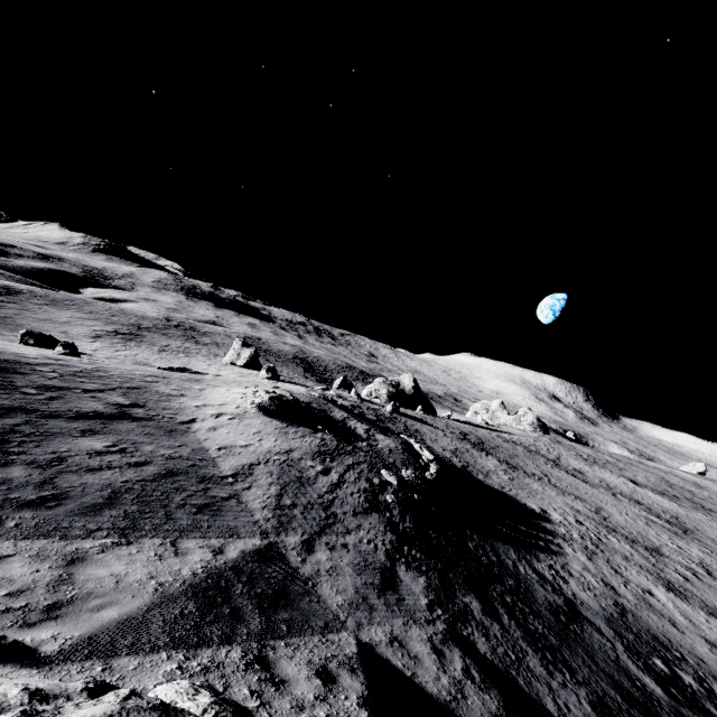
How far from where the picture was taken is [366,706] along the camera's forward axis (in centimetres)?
528

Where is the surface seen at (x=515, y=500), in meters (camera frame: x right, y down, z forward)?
(12.33, 11.11, 28.09)

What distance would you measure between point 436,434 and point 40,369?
3561 cm

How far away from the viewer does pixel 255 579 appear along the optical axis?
8.33 meters

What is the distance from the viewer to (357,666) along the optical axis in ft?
21.5

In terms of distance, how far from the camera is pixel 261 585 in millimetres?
8219

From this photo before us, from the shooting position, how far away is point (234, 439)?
1673cm

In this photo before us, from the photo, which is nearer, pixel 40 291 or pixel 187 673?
pixel 187 673

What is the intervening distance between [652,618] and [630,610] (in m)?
1.02

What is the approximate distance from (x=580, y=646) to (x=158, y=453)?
639 inches

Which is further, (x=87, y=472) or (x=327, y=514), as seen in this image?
(x=327, y=514)

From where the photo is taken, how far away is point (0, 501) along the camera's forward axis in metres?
7.67

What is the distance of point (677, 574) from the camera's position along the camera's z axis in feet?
78.0

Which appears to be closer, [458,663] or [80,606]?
[80,606]

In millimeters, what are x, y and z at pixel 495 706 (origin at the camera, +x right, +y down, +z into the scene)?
(2883, 7308, 7531)

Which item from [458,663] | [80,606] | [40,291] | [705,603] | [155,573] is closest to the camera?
[80,606]

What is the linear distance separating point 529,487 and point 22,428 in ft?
117

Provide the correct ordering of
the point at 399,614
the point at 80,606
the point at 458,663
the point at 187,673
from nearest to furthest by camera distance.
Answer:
the point at 187,673
the point at 80,606
the point at 458,663
the point at 399,614

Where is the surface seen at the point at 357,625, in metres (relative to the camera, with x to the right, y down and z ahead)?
(-0.01, 6.41, 8.59)

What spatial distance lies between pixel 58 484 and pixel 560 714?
13479mm

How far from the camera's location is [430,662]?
8.22 metres

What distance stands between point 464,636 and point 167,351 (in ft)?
189

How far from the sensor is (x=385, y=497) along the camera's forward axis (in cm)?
1739
